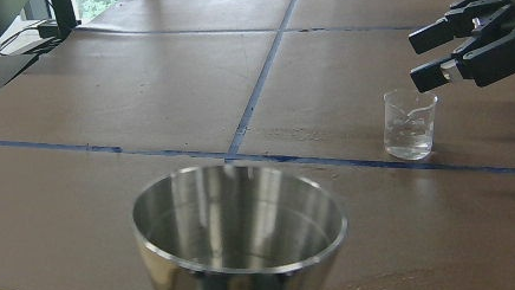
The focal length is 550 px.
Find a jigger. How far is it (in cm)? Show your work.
Location: (234, 277)
Edges: (150, 276), (325, 276)
Span in pixels = 325 - 150 = 175 px
True span ~ 6.2 cm
Depth = focal length * true span / span in pixels = 550 * 6.2 / 175 = 19.5 cm
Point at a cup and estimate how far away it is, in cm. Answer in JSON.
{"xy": [410, 110], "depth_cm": 56.6}
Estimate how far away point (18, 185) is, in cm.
59.8
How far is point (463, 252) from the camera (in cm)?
43.1
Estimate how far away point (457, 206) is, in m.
0.480
